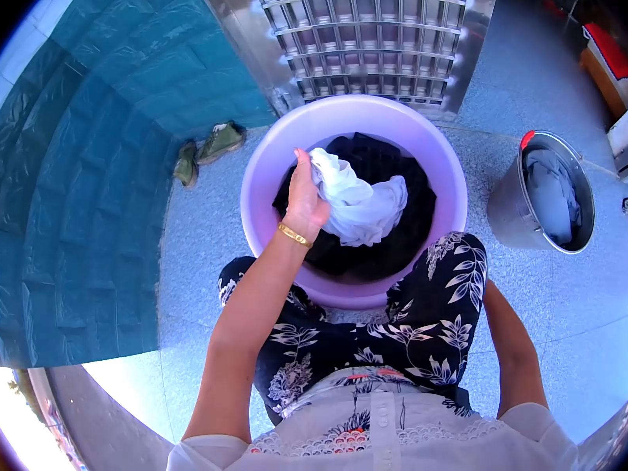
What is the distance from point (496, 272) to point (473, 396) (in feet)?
1.371

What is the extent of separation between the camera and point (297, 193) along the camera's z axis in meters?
0.331

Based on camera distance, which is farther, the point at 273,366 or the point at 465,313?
the point at 273,366

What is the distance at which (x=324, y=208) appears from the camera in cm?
35.1

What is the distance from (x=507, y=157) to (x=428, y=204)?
1.424ft

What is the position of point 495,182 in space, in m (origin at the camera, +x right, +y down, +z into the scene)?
(0.615, -0.184, 0.632)

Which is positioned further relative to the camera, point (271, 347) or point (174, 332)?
point (174, 332)

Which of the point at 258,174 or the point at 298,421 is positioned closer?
the point at 298,421

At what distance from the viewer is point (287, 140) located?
63.8cm

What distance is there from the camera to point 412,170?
650 mm

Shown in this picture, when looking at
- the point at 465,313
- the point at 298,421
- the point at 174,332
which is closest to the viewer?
the point at 298,421

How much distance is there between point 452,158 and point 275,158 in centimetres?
46.3

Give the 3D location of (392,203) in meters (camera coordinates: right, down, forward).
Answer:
(0.200, -0.083, 0.588)

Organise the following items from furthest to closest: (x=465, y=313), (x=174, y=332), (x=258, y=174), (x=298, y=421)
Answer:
(x=174, y=332) > (x=258, y=174) > (x=465, y=313) > (x=298, y=421)

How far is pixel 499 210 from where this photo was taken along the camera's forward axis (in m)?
0.576

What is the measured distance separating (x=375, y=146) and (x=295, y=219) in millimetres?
495

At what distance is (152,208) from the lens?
79.4 cm

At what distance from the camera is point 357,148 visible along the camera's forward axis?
2.284ft

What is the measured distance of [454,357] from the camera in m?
0.291

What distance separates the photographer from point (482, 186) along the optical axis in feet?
2.145

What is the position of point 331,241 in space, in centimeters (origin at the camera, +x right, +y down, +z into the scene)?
(4.5, 1.6, 63.7)

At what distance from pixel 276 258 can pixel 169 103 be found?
2.509ft

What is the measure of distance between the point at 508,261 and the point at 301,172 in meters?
0.717
